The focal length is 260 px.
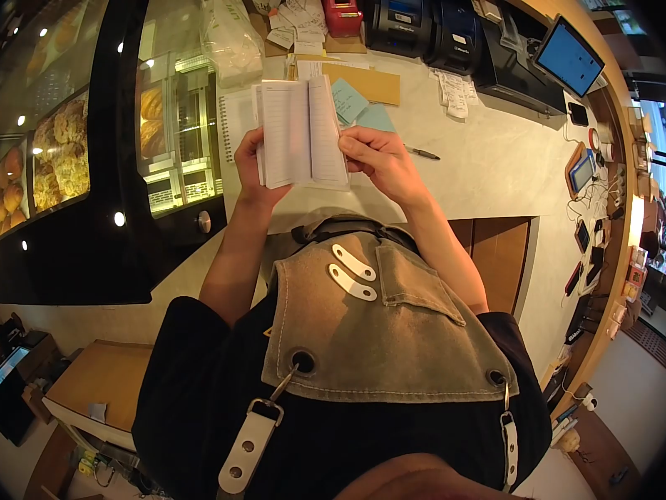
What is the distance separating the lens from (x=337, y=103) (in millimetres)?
419

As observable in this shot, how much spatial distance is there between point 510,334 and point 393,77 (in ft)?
1.70

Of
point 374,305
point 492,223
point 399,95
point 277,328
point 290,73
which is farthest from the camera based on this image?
point 492,223

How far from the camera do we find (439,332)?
0.23 metres

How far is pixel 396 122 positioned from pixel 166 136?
0.45 meters

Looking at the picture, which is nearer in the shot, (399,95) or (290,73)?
(290,73)

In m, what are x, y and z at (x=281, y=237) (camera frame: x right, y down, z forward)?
(-0.105, -0.026, 0.511)

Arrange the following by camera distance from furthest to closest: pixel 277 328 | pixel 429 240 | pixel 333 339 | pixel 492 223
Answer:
1. pixel 492 223
2. pixel 429 240
3. pixel 333 339
4. pixel 277 328

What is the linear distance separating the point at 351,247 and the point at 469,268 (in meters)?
0.20

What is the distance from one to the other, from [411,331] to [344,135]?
0.24m

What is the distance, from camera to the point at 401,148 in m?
0.29

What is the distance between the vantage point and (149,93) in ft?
1.37

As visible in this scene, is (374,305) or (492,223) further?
(492,223)

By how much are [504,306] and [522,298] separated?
0.12 m

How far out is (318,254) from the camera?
0.887ft

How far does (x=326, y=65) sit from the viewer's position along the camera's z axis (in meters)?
0.40

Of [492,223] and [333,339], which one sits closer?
[333,339]

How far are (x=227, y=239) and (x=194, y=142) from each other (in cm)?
35.8

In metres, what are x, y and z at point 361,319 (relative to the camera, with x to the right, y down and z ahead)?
(0.028, 0.067, 0.239)

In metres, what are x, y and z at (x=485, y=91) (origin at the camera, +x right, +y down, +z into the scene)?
(0.380, -0.384, 0.454)

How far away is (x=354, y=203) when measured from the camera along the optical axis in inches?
20.28

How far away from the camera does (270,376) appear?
0.535ft

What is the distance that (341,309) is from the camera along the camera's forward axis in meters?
0.24
